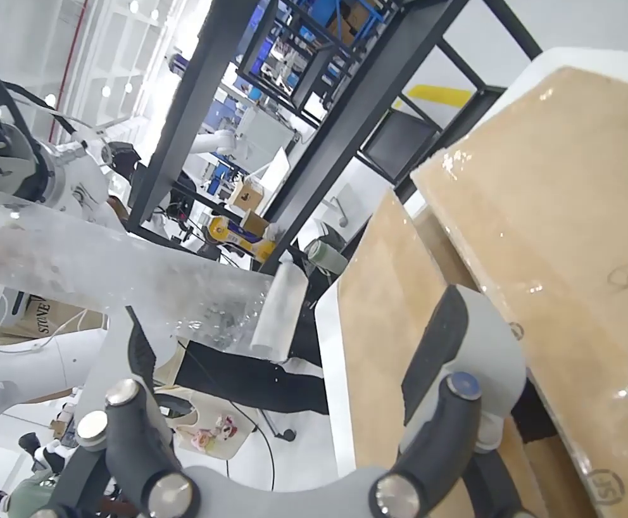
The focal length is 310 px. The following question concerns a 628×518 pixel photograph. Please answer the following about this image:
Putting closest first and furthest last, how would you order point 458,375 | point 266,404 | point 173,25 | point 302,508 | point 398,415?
1. point 302,508
2. point 458,375
3. point 398,415
4. point 266,404
5. point 173,25

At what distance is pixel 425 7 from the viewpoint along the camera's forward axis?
725 millimetres

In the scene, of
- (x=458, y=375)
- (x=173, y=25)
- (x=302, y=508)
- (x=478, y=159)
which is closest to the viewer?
(x=302, y=508)

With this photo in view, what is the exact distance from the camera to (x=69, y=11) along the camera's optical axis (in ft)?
13.22

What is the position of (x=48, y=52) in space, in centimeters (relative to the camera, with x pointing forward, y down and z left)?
(404.4, -293.1, 374.2)

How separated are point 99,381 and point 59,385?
538 millimetres

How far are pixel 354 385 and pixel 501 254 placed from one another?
4.88 inches

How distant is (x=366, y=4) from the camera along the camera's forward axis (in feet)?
12.40

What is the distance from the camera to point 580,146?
0.500 ft

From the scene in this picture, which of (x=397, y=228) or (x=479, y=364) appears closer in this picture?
(x=479, y=364)

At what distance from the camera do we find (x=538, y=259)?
13.5 centimetres

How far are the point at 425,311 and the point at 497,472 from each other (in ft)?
0.31

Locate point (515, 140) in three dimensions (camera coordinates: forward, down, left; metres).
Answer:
(0.187, -0.068, -0.119)

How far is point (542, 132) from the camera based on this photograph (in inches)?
6.91

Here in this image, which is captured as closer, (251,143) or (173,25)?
(251,143)

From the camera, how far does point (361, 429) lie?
18.0cm

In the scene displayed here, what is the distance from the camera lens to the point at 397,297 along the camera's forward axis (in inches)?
7.68

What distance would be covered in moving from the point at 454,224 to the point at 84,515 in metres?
0.20

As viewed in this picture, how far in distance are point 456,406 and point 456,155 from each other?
0.633ft

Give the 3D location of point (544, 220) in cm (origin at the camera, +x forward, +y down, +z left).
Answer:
(14.4, -1.6, -10.6)

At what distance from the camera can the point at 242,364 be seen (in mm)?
935

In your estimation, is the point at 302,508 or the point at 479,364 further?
the point at 479,364
